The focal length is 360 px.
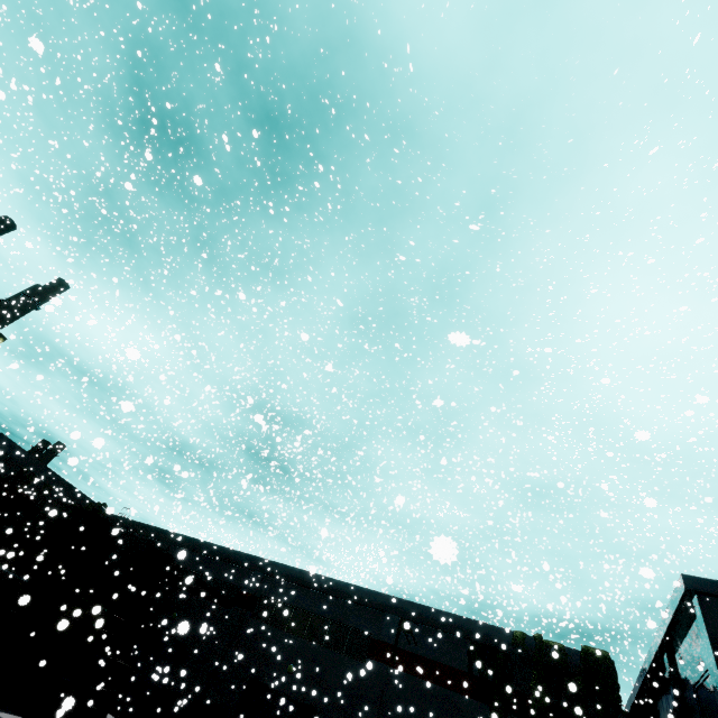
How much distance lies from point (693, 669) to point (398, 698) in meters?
17.4

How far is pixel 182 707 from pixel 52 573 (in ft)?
38.6

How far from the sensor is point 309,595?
25.2 meters

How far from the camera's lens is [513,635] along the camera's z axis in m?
19.8

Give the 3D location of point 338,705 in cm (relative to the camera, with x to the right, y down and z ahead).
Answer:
(-116, 1933, 2005)

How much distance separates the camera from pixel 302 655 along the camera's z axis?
2247cm

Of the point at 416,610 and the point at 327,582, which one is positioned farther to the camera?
the point at 327,582

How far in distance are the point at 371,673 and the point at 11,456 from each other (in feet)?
112

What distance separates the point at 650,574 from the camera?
5492 mm

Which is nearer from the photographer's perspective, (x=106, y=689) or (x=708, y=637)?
(x=708, y=637)

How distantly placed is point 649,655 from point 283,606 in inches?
1075

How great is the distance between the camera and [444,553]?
2.17 m

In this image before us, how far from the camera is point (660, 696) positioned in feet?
92.2

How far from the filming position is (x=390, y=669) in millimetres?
20531

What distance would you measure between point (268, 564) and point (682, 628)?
27095mm

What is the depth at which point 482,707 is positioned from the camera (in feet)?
59.6

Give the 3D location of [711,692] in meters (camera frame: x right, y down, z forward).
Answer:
(18.60, 17.59, 18.92)

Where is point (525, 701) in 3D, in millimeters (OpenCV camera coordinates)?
(8273, 17020, 17828)

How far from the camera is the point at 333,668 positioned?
21.4 m

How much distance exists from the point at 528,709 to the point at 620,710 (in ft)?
13.1

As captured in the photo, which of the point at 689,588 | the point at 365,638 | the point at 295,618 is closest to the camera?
the point at 689,588

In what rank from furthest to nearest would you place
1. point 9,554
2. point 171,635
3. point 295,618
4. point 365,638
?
point 171,635 → point 295,618 → point 365,638 → point 9,554

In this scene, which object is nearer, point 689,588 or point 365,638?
point 689,588
